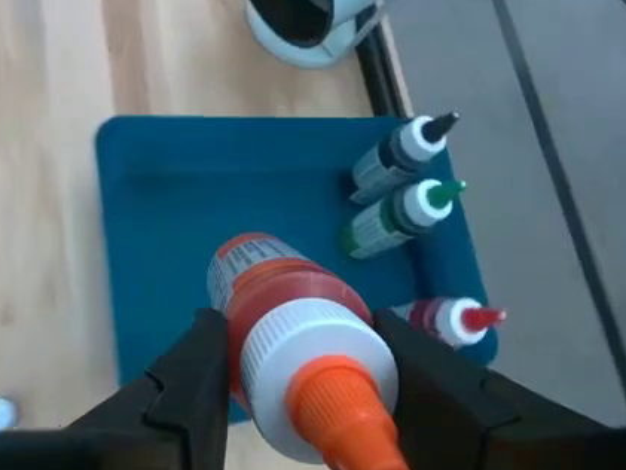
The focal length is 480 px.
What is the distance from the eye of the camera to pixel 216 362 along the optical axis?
0.256 ft

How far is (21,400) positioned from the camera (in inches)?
10.54

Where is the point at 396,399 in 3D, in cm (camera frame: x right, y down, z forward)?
(1.5, 2.9, 8.8)

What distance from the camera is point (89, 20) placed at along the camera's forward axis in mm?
356

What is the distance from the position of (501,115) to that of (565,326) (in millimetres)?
785

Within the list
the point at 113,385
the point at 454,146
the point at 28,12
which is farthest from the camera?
the point at 454,146

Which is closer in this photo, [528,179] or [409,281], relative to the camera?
[409,281]

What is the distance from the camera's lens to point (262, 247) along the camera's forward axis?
13.3 centimetres

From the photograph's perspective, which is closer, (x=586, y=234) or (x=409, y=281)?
(x=409, y=281)

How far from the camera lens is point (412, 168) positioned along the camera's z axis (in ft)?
1.15

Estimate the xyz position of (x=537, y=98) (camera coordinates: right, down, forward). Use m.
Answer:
(0.868, -0.531, 2.014)

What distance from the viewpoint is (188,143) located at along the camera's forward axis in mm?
317

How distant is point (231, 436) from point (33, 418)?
126mm

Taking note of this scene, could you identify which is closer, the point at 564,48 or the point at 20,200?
the point at 20,200

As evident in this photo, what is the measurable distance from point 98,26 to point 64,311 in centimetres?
22.2

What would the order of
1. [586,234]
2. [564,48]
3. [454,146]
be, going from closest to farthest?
[454,146]
[586,234]
[564,48]

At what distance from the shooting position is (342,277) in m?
0.39

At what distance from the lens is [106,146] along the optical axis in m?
0.28

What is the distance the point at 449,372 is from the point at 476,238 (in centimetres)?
166.1

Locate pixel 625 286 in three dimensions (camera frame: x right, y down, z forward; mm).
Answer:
(1124, 189, 1892)

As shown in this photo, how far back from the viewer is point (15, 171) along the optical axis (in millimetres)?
302

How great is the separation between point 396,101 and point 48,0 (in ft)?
0.97

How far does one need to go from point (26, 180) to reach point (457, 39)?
6.249ft
